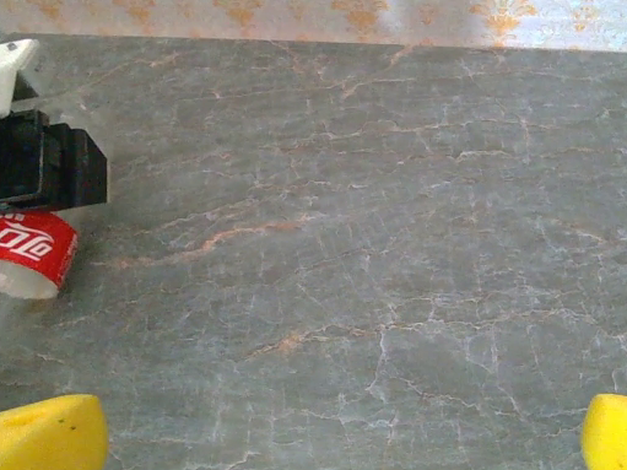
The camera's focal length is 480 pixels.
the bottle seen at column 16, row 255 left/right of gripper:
left
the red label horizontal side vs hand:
left
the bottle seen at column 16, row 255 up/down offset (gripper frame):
down: 8.3cm
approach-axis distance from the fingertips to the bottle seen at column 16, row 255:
22.1cm
